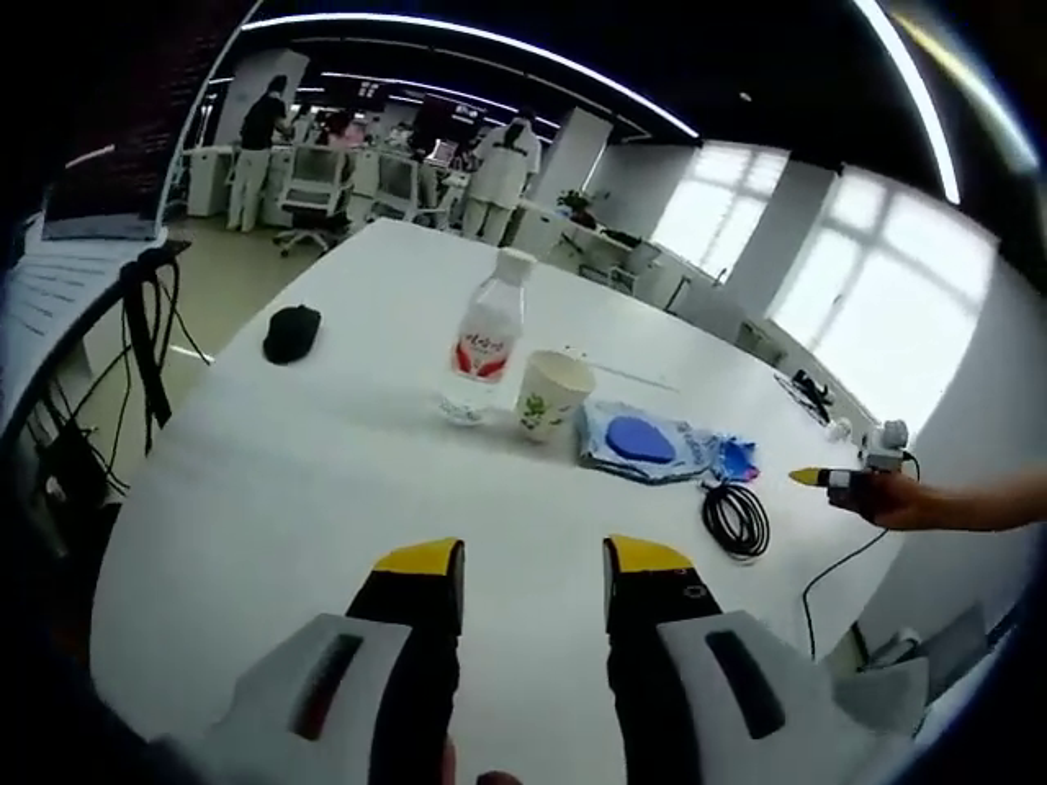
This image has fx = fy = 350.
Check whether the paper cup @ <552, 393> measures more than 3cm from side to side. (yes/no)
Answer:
Yes
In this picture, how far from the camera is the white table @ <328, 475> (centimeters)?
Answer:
From the viewpoint of this photo, the white table @ <328, 475> is 23.7cm away.
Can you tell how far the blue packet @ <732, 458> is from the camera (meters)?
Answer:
The range from the camera to the blue packet @ <732, 458> is 0.488m.
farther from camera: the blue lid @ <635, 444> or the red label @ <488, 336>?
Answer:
In terms of distance to the camera, between the blue lid @ <635, 444> and the red label @ <488, 336> the larger belongs to the blue lid.
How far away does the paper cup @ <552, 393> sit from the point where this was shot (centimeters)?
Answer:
The paper cup @ <552, 393> has a depth from the camera of 32.9cm.
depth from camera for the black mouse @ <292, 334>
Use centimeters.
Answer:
From the viewpoint of this photo, the black mouse @ <292, 334> is 30.3cm away.
